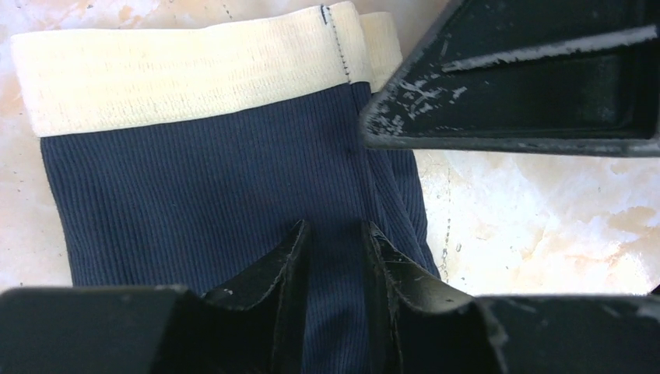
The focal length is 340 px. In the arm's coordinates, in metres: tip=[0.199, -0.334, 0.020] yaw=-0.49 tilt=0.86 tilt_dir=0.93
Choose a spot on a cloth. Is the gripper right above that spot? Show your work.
Cloth: at (202, 149)
Where the gripper would land: (335, 230)
Gap right in the picture ≈ -0.055 m
Gap up in the picture ≈ 0.034 m
Picture right, in the arm's axes = (cos(yaw), sin(yaw)) = (cos(-0.49), sin(-0.49)) = (0.882, -0.471)
Picture up, in the arm's axes = (-sin(yaw), cos(yaw)) = (0.471, 0.882)
Move = gap right × picture right + gap up × picture up = -0.055 × (0.882, -0.471) + 0.034 × (0.471, 0.882) = (-0.032, 0.056) m
Target = tip + move = (0.199, -0.334) + (-0.032, 0.056) = (0.167, -0.278) m
Length of the move = √((-0.032)² + 0.056²) = 0.064 m
Lined up (within 0.02 m)? 0.064 ≥ 0.02, so no
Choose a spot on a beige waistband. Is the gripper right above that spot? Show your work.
Beige waistband: at (108, 79)
Where the gripper would land: (335, 230)
Gap right in the picture ≈ -0.087 m
Gap up in the picture ≈ 0.060 m
Picture right, in the arm's axes = (cos(yaw), sin(yaw)) = (cos(-0.49), sin(-0.49)) = (0.882, -0.471)
Picture up, in the arm's axes = (-sin(yaw), cos(yaw)) = (0.471, 0.882)
Move = gap right × picture right + gap up × picture up = -0.087 × (0.882, -0.471) + 0.060 × (0.471, 0.882) = (-0.048, 0.094) m
Target = tip + move = (0.199, -0.334) + (-0.048, 0.094) = (0.151, -0.240) m
Length of the move = √((-0.048)² + 0.094²) = 0.106 m
Lined up (within 0.02 m)? 0.106 ≥ 0.02, so no
